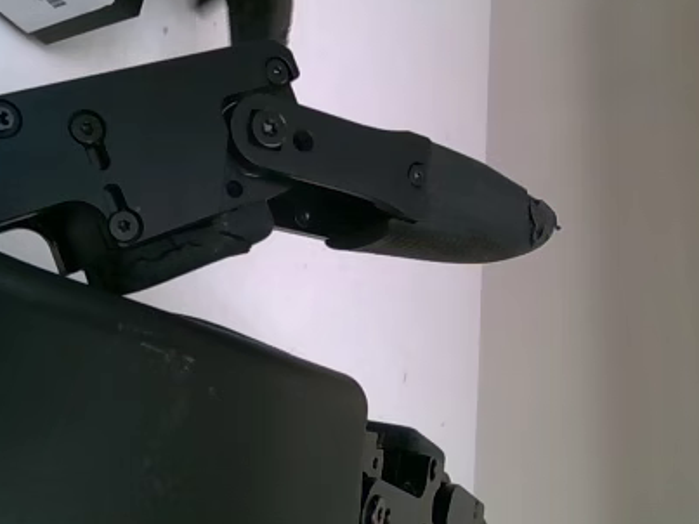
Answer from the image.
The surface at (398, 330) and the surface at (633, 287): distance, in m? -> roughly 0.256m
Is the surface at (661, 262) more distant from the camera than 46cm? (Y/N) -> Y
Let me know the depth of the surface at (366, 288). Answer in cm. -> roughly 45.7cm
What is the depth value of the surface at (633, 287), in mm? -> roughly 625mm
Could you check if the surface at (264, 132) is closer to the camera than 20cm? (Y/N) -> Y
